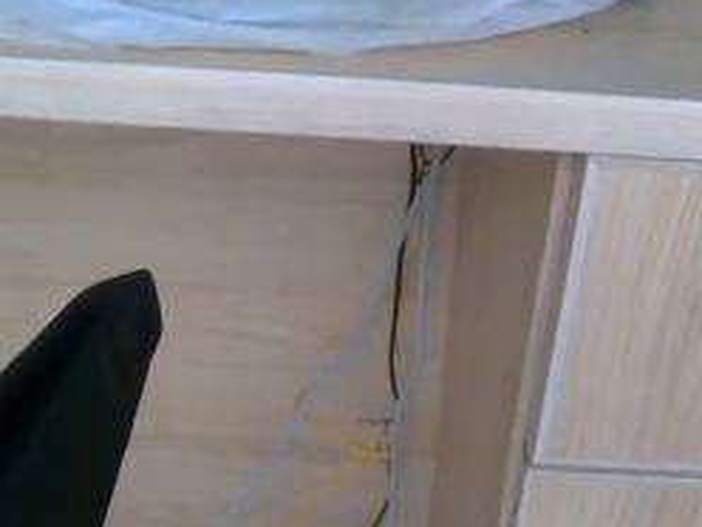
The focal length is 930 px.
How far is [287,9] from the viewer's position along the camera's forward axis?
0.883ft

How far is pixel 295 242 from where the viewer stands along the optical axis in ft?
2.87

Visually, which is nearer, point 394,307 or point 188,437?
point 394,307

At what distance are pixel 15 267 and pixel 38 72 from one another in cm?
68.1

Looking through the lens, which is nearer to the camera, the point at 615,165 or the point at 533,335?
the point at 615,165

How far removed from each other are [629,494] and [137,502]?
85.4cm

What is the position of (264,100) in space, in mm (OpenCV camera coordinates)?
(-25, -48, 286)

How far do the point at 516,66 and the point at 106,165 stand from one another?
628 millimetres

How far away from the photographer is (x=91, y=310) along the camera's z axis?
4.63 inches

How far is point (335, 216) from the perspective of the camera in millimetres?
853

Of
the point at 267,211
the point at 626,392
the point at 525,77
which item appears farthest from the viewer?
the point at 267,211

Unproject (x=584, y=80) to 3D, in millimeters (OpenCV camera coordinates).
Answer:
(71, -55, 280)

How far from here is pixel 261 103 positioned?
28.7 centimetres

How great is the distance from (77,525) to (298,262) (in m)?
0.78

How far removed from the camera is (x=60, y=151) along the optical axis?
33.57 inches

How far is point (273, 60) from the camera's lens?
288mm

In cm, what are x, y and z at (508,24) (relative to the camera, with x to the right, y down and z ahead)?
(5.1, -7.6, 29.8)

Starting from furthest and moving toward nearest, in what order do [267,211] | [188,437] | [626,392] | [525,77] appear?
[188,437], [267,211], [626,392], [525,77]

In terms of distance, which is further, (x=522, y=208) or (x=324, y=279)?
(x=324, y=279)

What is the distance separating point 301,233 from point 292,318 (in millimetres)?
102

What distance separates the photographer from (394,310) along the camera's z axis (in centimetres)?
89.8

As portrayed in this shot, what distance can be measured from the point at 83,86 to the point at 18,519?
221mm

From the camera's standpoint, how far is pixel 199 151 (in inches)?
32.93
